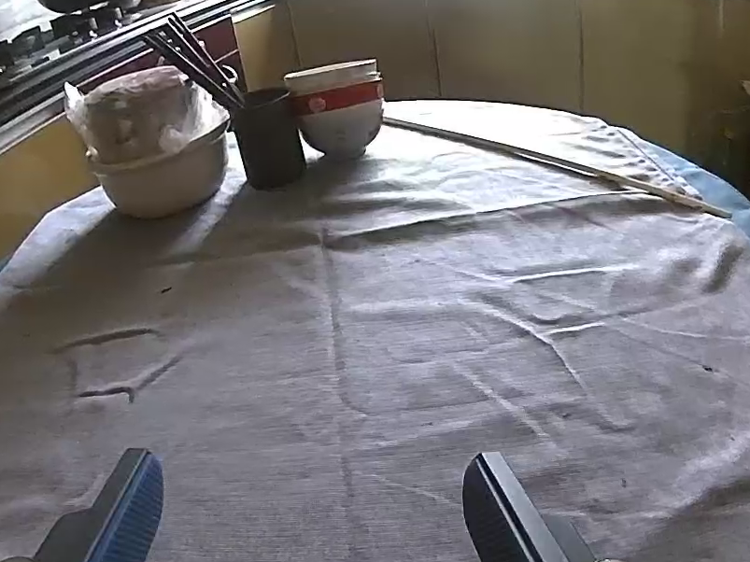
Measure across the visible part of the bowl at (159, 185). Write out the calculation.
True span: about 14.7 cm
Edge pixels: (104, 191), (226, 160)
Span in pixels = sqrt((226 - 104)^2 + (191 - 160)^2) = 126 px
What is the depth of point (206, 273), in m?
0.528
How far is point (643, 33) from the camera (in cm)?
124.9
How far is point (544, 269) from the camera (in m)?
0.441
